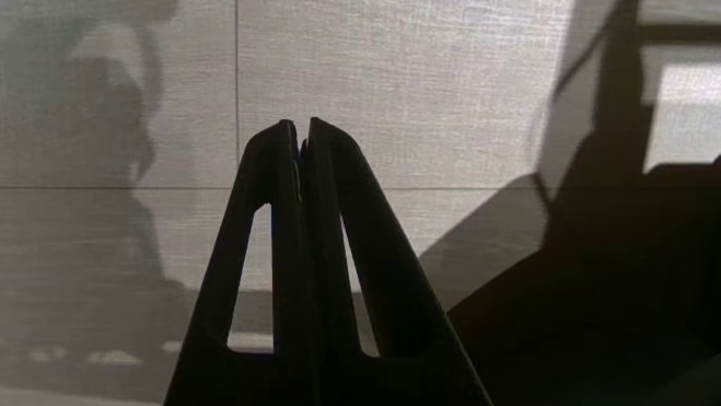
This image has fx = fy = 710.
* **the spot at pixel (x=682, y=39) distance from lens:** 448 millimeters
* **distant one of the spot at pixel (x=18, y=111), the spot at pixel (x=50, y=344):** the spot at pixel (x=50, y=344)
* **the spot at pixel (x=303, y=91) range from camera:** 429 millimeters
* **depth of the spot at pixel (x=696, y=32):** 447 millimeters
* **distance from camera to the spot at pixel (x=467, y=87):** 442 millimeters
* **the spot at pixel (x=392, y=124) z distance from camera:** 447 millimeters
